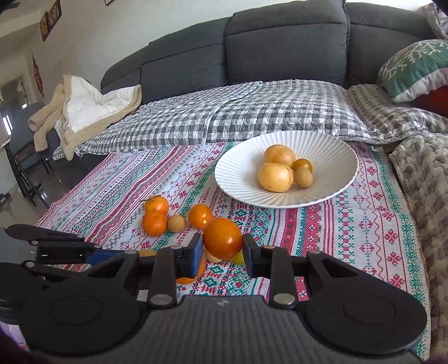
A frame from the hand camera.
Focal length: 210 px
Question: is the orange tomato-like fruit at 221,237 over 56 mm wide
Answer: no

